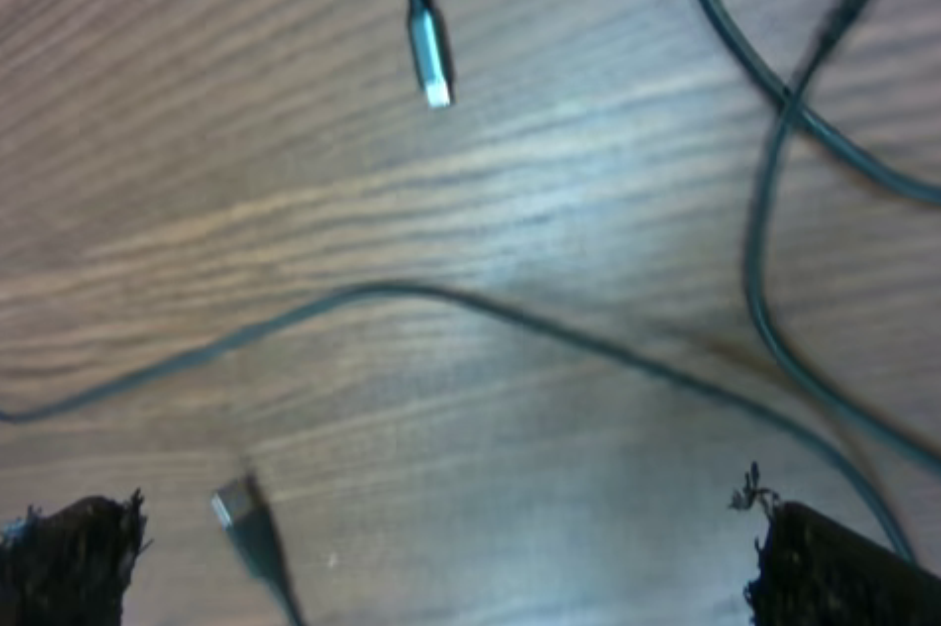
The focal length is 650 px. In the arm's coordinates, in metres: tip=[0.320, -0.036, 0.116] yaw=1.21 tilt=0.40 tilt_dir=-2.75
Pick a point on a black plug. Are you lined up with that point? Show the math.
Black plug: pixel (242, 508)
Where the gripper would land: (559, 352)
Error right in the image ≈ -0.123 m
Error up in the image ≈ -0.072 m
Image right, in the arm's axes = (cos(yaw), sin(yaw)) = (cos(1.21), sin(1.21)) = (0.353, 0.936)
Image up, in the arm's axes = (-sin(yaw), cos(yaw)) = (-0.936, 0.353)
Move = error right × image right + error up × image up = -0.123 × (0.353, 0.936) + (-0.072) × (-0.936, 0.353) = (0.024, -0.141) m
Target = tip + move = (0.320, -0.036) + (0.024, -0.141) = (0.344, -0.177) m
Distance to move = √(0.024² + (-0.141)²) = 0.143 m
Lined up (within 0.02 m)? 0.143 ≥ 0.02, so no
